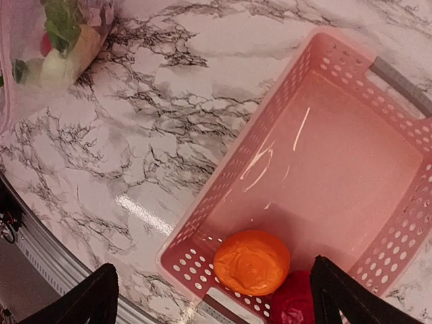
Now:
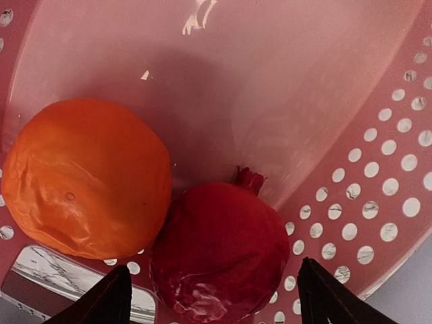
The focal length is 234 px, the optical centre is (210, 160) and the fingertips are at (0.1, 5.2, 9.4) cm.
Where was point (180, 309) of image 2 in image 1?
[281, 317]
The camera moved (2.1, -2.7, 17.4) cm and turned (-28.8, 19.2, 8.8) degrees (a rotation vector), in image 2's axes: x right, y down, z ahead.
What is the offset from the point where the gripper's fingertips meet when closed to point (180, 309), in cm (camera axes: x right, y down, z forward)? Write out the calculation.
In image 1: (281, 317)
Lens distortion: too large to triangulate
Estimated depth ≈ 8.5 cm
Right of the camera ≈ -1.3 cm
Down from the camera ≈ 6.4 cm
From the fingertips = (right, down, depth) − fingertips = (-1.3, 6.4, 8.5) − (0.1, 5.2, 9.4) = (-1.4, 1.2, -0.9) cm
Between the fingers? yes
